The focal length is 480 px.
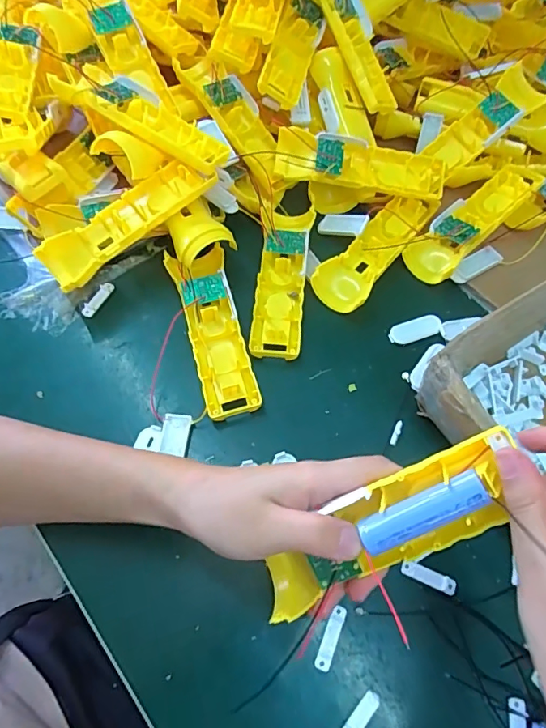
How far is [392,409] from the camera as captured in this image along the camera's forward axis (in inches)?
15.30

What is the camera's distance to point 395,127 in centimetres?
50.0

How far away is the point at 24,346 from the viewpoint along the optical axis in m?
0.419

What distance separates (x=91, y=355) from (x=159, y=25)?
1.151 feet

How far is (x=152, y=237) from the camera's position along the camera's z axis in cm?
46.1

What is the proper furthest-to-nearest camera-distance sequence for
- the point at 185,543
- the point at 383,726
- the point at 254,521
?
the point at 185,543 > the point at 383,726 > the point at 254,521

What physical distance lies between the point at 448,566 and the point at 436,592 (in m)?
0.019

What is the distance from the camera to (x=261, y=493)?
263mm

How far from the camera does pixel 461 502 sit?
0.746 ft

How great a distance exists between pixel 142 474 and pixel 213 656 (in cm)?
12.8

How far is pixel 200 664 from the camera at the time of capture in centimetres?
31.6

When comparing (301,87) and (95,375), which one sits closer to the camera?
(95,375)

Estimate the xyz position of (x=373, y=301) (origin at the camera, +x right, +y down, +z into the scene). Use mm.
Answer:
(91, -57, 431)

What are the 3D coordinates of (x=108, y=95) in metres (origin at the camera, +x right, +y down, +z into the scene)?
(-0.142, -0.234, 0.415)

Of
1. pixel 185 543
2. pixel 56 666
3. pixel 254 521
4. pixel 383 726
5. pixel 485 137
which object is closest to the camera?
pixel 254 521

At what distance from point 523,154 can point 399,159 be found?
0.505 feet

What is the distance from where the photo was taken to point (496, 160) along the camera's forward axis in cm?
49.9

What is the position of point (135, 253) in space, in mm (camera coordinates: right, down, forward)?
(-130, -106, 462)

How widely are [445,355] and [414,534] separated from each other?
138mm

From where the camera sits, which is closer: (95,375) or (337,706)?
(337,706)

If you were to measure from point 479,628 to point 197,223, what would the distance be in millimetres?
372

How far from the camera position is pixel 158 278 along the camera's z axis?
452mm

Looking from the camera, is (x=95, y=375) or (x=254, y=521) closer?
(x=254, y=521)
